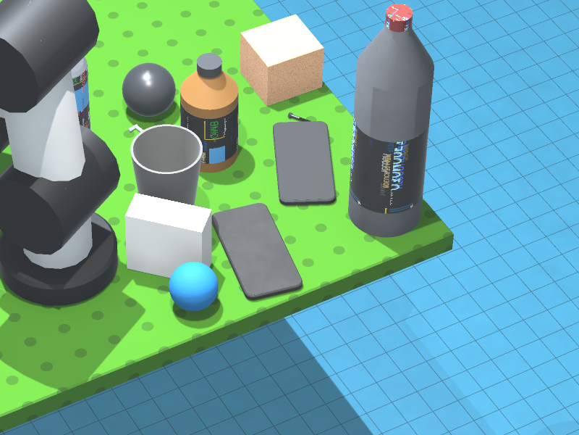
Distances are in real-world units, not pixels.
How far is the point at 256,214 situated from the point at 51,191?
12.11 inches

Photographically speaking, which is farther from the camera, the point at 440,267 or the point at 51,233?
the point at 440,267

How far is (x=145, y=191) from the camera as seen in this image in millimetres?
2711

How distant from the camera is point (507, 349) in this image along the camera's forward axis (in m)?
3.724

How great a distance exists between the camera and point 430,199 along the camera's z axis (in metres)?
3.961

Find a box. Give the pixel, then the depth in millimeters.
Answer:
(166, 235), 2664 millimeters

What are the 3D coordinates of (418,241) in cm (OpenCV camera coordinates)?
(15.4, 2.9, 276.6)

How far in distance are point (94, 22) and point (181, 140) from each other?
0.906 ft

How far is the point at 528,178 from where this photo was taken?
4.003m

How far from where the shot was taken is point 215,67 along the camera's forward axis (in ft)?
9.031

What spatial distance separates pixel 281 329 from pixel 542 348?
1.377ft

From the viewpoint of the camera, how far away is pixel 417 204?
9.055ft

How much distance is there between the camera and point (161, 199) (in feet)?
8.794

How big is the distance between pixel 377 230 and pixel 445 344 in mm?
994

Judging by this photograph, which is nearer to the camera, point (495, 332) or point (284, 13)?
point (495, 332)

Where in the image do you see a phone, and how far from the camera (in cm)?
[303, 163], 284.4 cm

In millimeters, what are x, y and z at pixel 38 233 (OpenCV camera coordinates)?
(-281, 17, 2606)

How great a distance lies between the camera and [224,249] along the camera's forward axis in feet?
9.010

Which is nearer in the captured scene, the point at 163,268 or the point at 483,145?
the point at 163,268
